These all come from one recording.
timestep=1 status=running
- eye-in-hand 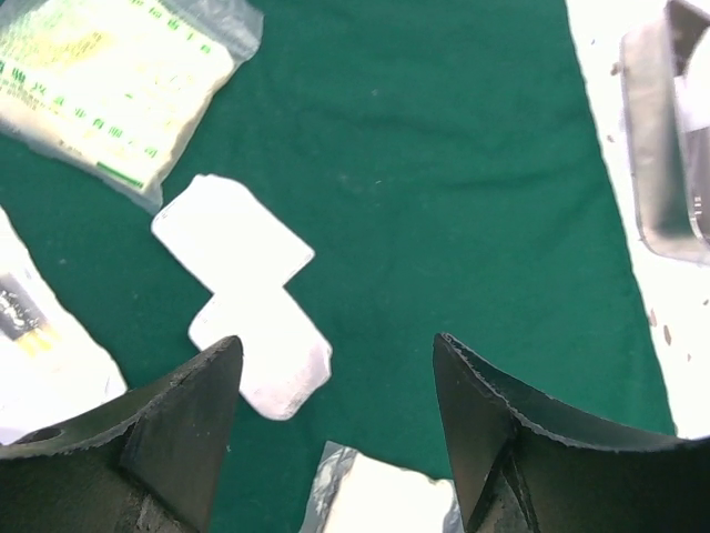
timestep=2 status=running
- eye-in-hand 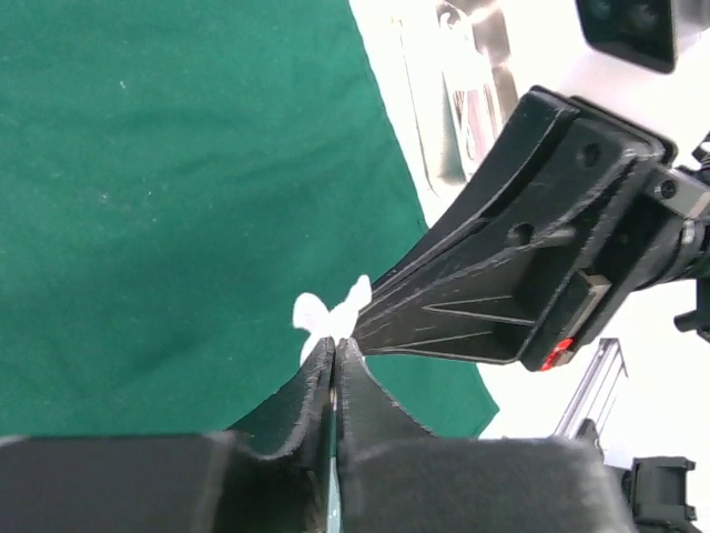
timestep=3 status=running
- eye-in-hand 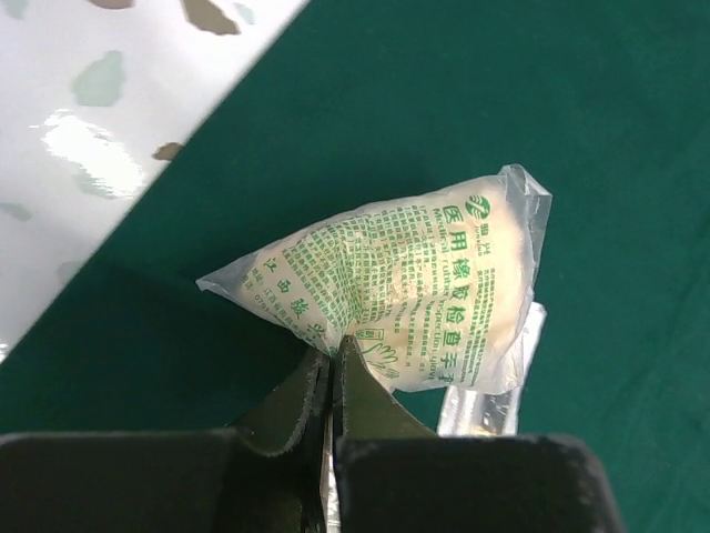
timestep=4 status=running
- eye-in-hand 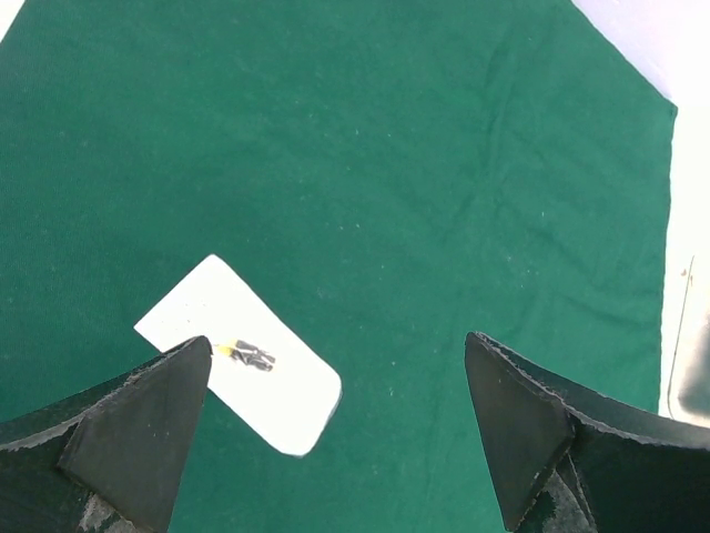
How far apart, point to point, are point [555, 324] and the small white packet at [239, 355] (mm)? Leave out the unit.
275
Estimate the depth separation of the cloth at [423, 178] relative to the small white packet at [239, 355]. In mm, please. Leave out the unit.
83
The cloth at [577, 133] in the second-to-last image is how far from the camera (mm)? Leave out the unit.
230
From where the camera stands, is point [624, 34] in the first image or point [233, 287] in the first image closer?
point [233, 287] in the first image
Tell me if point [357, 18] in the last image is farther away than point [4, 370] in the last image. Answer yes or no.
Yes
